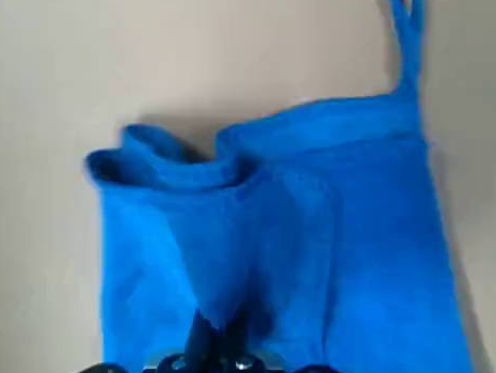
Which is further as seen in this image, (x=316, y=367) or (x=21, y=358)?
(x=21, y=358)

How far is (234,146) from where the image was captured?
0.157m

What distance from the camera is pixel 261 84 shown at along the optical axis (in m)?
0.155

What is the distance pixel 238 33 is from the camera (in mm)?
152

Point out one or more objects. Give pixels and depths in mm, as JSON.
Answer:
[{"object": "dishcloth", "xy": [387, 224], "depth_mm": 155}]

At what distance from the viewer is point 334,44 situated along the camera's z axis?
146 millimetres

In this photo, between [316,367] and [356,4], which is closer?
[316,367]

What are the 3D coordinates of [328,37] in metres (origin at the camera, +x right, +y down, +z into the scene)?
(0.029, -0.053, 0.146)

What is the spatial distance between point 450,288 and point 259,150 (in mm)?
91

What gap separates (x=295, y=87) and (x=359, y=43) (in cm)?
2.7

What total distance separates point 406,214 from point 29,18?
0.556ft

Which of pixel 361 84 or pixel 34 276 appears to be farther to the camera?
pixel 34 276

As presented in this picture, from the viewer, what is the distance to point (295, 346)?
0.164 m

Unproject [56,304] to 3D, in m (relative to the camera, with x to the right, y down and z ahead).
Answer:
(-0.094, 0.058, 0.202)

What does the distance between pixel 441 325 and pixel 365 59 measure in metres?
0.106

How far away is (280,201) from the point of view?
15.7 cm

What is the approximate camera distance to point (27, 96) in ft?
0.579

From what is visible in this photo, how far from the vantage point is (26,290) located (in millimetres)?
204
